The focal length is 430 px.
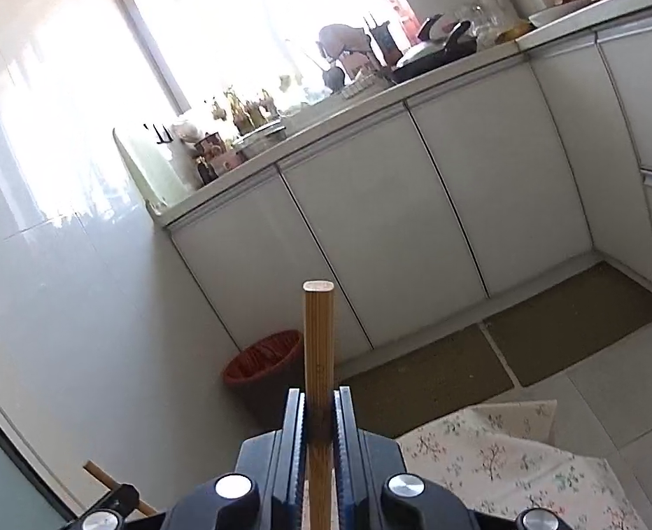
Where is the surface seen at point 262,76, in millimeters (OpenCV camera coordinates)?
(-269, -815, 1730)

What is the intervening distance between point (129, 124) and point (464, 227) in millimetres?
1132

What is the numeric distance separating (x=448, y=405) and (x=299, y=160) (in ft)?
2.556

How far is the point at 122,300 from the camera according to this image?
94.0 centimetres

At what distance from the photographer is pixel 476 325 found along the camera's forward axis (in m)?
1.325

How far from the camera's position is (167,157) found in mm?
1476

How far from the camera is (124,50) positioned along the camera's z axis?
1.503m

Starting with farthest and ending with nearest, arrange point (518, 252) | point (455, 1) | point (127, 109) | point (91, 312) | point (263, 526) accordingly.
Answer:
point (455, 1), point (127, 109), point (518, 252), point (91, 312), point (263, 526)

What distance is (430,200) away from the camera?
120.0cm

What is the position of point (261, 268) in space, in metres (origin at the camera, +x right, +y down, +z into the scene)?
(-0.194, 0.010, 1.293)

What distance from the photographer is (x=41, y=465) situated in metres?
0.426

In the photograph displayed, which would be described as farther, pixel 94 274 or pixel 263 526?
pixel 94 274

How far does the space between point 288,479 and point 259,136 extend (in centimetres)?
154.0

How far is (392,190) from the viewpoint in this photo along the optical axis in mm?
1198

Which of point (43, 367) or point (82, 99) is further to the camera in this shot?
point (82, 99)

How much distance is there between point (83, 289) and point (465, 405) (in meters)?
0.959

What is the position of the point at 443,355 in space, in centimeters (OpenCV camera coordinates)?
(36.6, 27.6, 128.5)

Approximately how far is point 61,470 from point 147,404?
1.329ft

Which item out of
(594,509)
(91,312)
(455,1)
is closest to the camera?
(594,509)

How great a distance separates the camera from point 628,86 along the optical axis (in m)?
0.665

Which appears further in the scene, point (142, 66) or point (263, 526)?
point (142, 66)

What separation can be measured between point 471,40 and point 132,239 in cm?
117.5

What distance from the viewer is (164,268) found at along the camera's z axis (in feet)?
3.898
